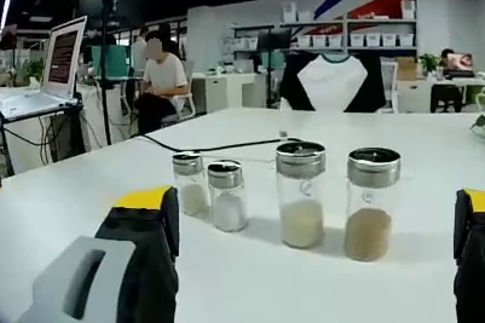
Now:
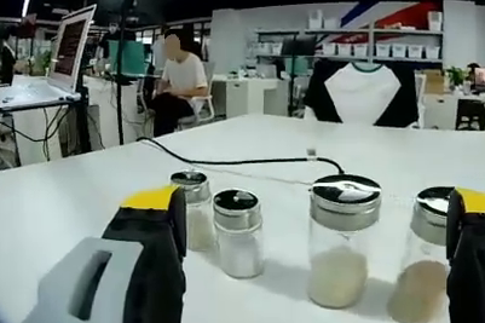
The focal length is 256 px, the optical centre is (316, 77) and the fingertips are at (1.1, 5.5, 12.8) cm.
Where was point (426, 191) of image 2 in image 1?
[361, 152]
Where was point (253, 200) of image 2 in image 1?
[237, 166]
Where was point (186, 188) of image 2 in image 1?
[185, 163]
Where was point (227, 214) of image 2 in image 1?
[218, 176]
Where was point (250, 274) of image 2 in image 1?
[237, 227]
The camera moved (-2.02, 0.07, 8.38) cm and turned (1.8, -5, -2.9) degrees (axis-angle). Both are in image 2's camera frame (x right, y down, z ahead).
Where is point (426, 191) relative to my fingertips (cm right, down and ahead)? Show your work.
Same point in image 1: (361, 152)
Lens distortion: too large to triangulate
Depth ≈ 16.5 cm
Right of the camera ≈ 8.2 cm
Down from the camera ≈ 8.6 cm
Offset = (right, down, depth) - fingertips = (8.2, 8.6, 16.5) - (1.1, 5.5, 12.8) = (7.1, 3.1, 3.7) cm
Between the fingers? no
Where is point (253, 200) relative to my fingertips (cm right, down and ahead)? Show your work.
Same point in image 1: (237, 166)
Lens distortion: too large to triangulate
Depth ≈ 20.8 cm
Right of the camera ≈ -5.7 cm
Down from the camera ≈ 11.2 cm
Offset = (right, down, depth) - fingertips = (-5.7, 11.2, 20.8) - (1.1, 5.5, 12.8) = (-6.8, 5.7, 8.0) cm
Between the fingers? no
